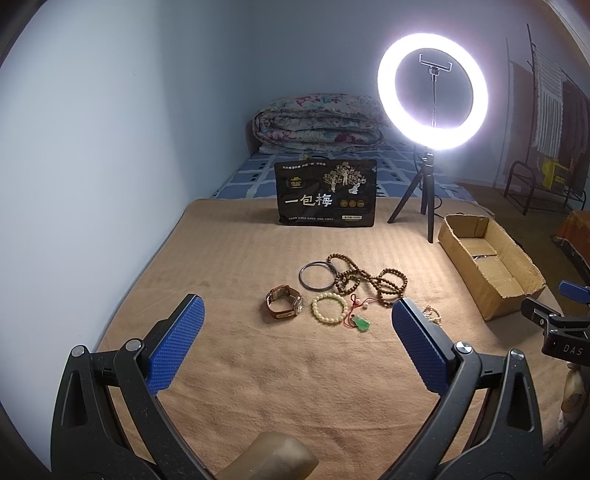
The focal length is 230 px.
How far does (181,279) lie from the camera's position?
40.8 centimetres

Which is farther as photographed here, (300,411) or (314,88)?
(314,88)

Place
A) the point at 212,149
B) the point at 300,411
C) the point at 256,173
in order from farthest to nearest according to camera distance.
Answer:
the point at 256,173 > the point at 212,149 > the point at 300,411

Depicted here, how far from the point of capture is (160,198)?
1.655ft

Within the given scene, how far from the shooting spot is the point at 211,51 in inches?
24.89

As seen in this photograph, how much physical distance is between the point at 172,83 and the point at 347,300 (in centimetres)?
70.0

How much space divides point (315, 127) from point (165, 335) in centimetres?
120.4

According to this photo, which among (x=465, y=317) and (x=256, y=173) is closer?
(x=465, y=317)

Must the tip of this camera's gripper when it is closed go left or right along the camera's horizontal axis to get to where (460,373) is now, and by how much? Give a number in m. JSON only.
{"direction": "right", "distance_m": 0.054}

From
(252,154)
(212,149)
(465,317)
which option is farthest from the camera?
(252,154)

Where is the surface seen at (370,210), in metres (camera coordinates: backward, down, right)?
(-0.519, -0.054, 0.177)

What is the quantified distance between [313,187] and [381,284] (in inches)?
10.63

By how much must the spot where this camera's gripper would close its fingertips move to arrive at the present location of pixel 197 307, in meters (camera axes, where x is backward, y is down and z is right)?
(0.031, 0.001, -0.048)

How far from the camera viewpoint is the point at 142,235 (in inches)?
17.45

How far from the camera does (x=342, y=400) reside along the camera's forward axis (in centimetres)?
21.9

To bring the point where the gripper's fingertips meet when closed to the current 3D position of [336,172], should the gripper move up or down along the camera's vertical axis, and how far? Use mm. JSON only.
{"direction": "up", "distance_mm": 173}

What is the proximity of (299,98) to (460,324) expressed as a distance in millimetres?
1192

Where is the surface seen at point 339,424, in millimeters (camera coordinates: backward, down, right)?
(-193, 223, 51)

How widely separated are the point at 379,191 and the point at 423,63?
1.539ft

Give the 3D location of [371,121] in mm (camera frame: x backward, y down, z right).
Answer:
(-1048, -585, 400)

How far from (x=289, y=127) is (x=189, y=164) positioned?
0.655 meters

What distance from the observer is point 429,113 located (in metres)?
0.375

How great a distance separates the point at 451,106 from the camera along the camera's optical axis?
1.126ft

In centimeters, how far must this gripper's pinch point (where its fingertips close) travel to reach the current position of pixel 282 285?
24.8

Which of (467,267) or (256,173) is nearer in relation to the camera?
(467,267)

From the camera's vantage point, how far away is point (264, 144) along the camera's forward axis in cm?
116.4

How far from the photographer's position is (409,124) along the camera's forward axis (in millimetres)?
395
